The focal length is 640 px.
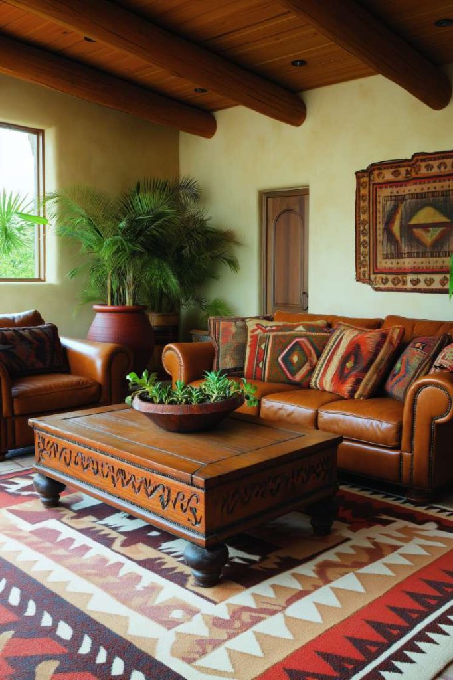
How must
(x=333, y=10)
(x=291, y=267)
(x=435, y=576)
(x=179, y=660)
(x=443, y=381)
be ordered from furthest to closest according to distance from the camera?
(x=291, y=267), (x=333, y=10), (x=443, y=381), (x=435, y=576), (x=179, y=660)

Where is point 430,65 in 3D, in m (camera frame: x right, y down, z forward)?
(1.47, -1.98, 4.58)

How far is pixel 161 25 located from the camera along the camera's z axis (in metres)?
4.36

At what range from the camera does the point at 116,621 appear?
203 centimetres

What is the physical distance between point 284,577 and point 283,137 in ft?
14.6

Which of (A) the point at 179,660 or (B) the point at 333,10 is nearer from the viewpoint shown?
(A) the point at 179,660

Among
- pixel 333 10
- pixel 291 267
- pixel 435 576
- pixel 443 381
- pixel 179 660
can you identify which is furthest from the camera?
pixel 291 267

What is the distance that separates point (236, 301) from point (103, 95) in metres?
2.27

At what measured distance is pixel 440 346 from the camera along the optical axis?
11.6ft

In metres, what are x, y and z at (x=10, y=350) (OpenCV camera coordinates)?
(-1.43, 0.07, 4.21)

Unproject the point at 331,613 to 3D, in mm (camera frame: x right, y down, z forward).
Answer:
(345, 903, 2094)

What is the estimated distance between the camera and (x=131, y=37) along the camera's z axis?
4141mm

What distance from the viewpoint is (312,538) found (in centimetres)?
269

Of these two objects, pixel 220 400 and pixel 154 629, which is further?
pixel 220 400

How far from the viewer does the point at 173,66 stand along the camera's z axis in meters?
4.52

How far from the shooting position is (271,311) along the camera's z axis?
6188 mm

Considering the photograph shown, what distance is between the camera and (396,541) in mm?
2666

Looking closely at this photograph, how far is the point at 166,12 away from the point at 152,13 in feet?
0.32

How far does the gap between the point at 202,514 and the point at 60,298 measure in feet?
13.3

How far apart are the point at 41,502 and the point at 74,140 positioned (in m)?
3.86

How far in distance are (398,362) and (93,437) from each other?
185 centimetres

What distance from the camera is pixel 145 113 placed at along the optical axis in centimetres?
574
